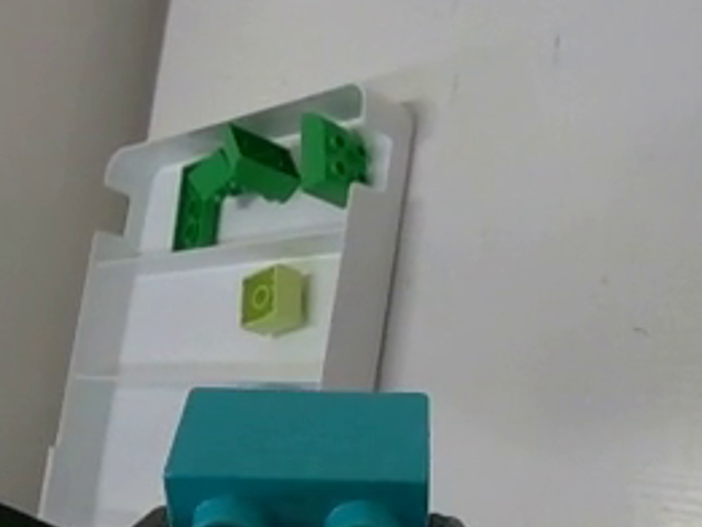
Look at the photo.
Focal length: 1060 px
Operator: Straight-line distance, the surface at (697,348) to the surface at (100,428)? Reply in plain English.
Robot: Measured in 3D, the distance from the surface at (697,348) to the surface at (100,428) is 44.4 cm.
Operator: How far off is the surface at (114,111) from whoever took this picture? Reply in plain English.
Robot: The surface at (114,111) appears at a camera distance of 85.3 cm.
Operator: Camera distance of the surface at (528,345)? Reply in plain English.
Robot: In this image, the depth of the surface at (528,345) is roughly 48.4 cm.
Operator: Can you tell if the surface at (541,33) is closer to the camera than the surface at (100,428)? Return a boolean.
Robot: true
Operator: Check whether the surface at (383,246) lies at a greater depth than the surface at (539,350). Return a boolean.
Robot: true
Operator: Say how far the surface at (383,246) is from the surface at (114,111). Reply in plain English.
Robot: In the real scene, the surface at (383,246) and the surface at (114,111) are separated by 37.5 cm, point to point.
